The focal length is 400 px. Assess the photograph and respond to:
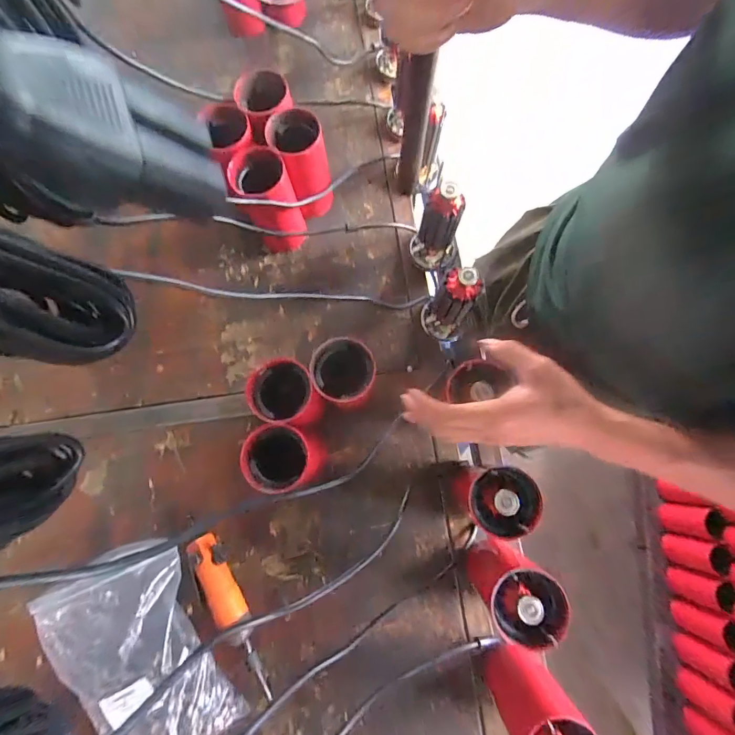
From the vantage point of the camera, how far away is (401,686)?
52.9 cm

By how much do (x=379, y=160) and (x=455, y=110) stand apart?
21.8 cm

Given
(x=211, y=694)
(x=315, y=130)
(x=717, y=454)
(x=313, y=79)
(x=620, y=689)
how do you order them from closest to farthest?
(x=717, y=454), (x=211, y=694), (x=315, y=130), (x=313, y=79), (x=620, y=689)

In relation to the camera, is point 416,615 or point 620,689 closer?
point 416,615

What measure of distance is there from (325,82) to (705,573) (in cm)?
93.2

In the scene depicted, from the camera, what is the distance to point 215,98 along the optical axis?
56.7cm

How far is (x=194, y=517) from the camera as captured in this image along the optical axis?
22.49 inches

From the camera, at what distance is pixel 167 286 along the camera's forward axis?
65.7cm

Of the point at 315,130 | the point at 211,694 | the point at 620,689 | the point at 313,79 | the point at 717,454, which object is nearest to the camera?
the point at 717,454

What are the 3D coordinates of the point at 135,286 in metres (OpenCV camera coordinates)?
(-0.372, -0.129, 0.635)

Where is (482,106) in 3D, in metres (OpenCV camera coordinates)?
(0.223, -0.505, 0.767)

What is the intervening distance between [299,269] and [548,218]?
388 mm

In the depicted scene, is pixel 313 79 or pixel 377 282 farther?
pixel 313 79

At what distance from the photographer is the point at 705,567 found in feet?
1.267

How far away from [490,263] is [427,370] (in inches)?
8.19

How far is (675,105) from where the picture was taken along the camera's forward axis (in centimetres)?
31.1

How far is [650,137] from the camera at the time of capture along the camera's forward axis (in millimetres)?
336

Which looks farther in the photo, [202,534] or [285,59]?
[285,59]

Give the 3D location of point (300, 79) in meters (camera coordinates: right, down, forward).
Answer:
(-0.130, -0.558, 0.767)

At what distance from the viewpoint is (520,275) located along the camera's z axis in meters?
0.594

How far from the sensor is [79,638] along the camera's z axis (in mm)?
468

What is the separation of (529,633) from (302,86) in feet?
3.085

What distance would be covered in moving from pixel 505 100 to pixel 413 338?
0.524m
